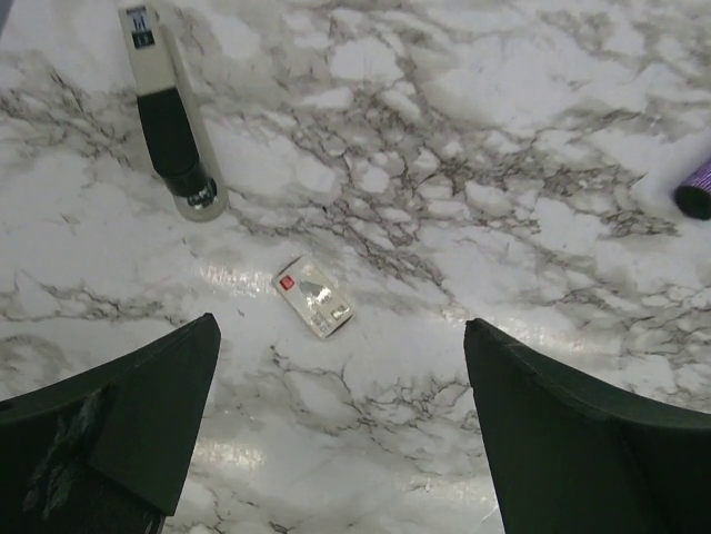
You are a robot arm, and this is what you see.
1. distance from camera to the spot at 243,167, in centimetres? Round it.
Maybe 32 cm.
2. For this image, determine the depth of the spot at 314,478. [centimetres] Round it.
30 cm.
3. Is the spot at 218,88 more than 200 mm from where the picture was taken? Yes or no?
Yes.
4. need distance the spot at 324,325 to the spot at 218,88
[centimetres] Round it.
Just about 20 cm.
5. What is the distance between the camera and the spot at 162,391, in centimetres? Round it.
I'd estimate 11 cm.
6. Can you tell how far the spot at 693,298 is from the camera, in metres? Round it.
It's about 0.35 m away.
